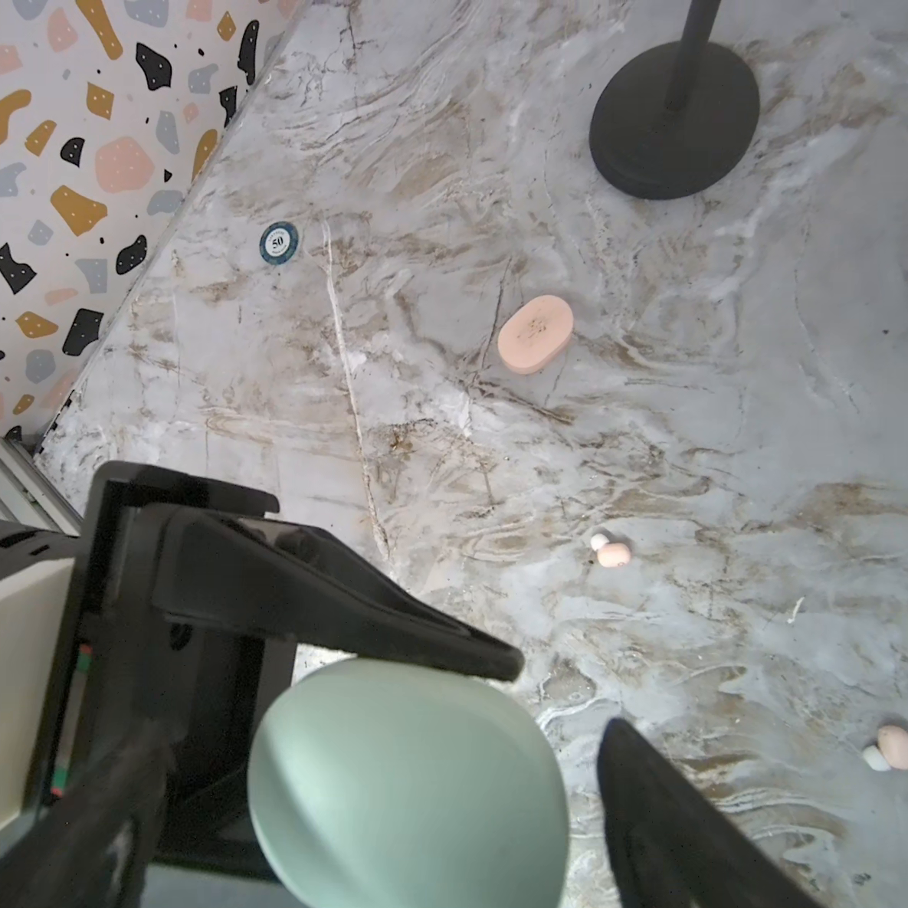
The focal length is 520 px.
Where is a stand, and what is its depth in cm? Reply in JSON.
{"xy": [675, 119], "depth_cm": 38.4}
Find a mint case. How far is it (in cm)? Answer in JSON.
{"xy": [405, 788], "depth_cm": 9.3}
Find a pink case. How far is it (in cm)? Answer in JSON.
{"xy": [535, 334], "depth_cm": 38.4}
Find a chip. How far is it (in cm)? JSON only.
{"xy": [279, 242], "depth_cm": 49.7}
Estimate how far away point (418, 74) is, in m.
0.478
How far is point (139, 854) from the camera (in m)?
0.084
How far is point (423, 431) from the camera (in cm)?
42.8
